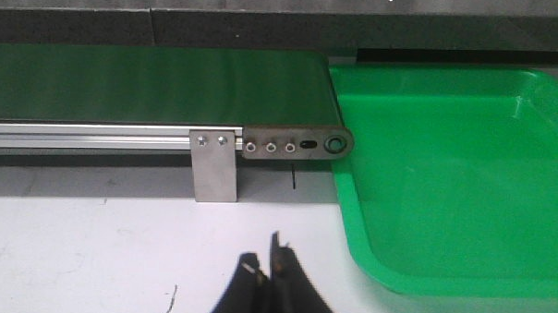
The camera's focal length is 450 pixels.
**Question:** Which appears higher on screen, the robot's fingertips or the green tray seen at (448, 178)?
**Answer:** The green tray seen at (448, 178)

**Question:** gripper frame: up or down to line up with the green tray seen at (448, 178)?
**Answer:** down

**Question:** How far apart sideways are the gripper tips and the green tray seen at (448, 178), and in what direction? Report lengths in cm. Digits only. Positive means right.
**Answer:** 15.8

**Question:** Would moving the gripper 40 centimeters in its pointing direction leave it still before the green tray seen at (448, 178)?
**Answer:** No

